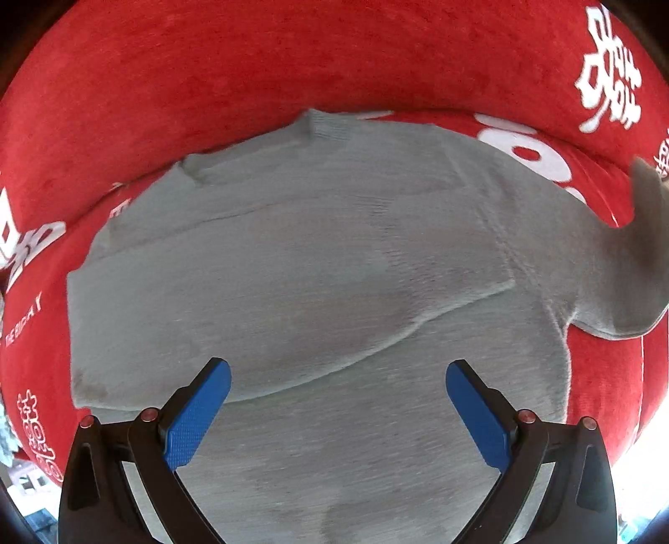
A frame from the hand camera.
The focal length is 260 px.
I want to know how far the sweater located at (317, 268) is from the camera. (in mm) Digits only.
164
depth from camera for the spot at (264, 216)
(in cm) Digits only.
17.7
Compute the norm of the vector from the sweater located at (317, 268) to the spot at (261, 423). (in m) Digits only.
0.106
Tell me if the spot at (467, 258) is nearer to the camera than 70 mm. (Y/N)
N.
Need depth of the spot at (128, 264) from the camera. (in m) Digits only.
0.174
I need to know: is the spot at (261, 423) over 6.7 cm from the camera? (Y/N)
Y.
